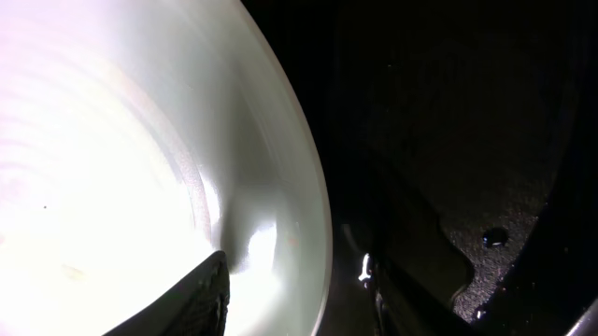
How far is the spot at pixel column 237, row 164 from me, looking through this camera?
roughly 8.9 cm
How far is the spot at pixel column 403, row 202 from me, looking through this camera?
roughly 9.1 cm
How far is the spot at pixel column 38, row 293 from me, looking through this camera?
roughly 11.2 cm
How far is the spot at pixel column 367, row 16 from me, looking through this camera?
roughly 7.3 cm
How far is the spot at pixel column 215, row 45 from me, looking through this camera?
roughly 7.7 cm
How far is the spot at pixel column 373, row 314 from me, looking through this camera?
roughly 10.8 cm
From the camera, how far is the spot at pixel column 94, row 265?
roughly 10.6 cm
